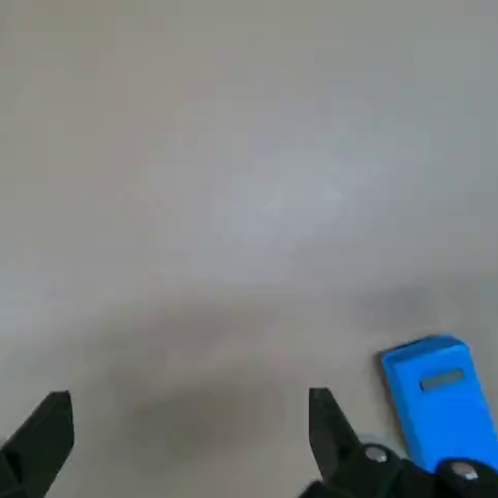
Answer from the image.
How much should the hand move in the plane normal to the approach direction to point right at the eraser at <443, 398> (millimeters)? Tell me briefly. Move the gripper 164 mm right and 61 mm down.
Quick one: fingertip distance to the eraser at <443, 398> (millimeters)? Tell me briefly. About 208 mm straight-line.
